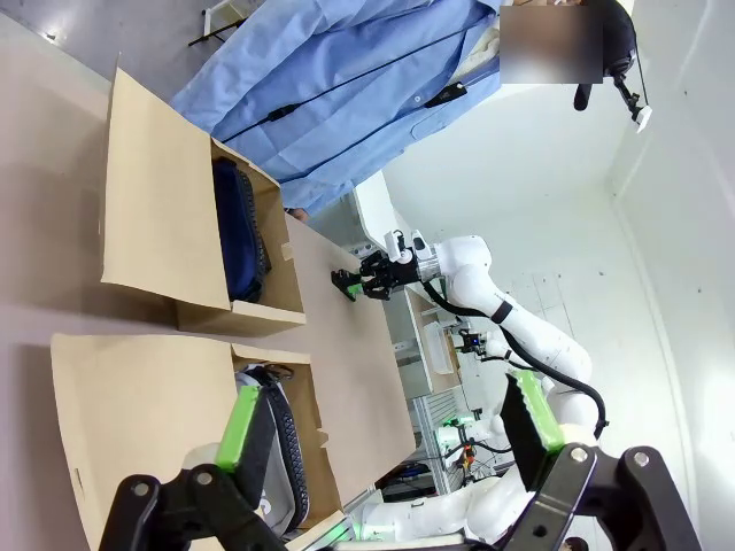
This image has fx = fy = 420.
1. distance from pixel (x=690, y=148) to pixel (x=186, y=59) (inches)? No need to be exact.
117
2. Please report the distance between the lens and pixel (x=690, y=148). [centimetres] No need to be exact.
192
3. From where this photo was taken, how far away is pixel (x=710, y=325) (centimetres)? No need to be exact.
211
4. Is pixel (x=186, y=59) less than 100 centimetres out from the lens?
no
